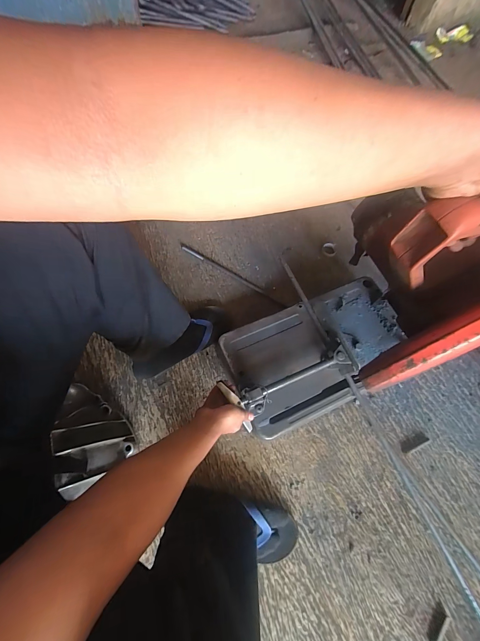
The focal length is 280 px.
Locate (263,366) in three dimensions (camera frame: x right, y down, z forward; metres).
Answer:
(0.054, 0.105, 0.639)

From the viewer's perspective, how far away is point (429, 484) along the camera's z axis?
619mm

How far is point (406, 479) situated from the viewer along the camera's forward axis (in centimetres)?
62.0

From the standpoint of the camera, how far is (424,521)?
591 mm

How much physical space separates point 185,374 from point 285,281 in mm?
368

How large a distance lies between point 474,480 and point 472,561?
155 millimetres

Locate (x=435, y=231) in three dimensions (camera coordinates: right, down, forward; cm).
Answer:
(15.8, -7.2, 22.5)

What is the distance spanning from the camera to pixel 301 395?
24.10 inches

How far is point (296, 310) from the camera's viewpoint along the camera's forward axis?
689mm

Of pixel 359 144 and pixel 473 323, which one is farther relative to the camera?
pixel 473 323

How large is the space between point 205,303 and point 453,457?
699 millimetres

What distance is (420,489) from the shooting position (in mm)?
612

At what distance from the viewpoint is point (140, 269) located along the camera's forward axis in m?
0.397

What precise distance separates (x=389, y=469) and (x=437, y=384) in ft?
0.828

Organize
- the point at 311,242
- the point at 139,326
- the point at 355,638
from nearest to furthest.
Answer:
the point at 139,326, the point at 355,638, the point at 311,242

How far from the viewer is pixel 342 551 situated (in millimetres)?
567

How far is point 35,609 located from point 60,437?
0.357 meters

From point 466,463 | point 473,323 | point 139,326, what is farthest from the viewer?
point 466,463

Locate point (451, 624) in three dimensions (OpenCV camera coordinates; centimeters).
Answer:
(39.8, 57.2, 52.5)

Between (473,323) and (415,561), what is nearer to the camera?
(473,323)

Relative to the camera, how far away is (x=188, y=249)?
31.63 inches

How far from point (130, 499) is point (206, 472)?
0.364 meters

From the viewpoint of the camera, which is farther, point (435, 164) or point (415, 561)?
point (415, 561)
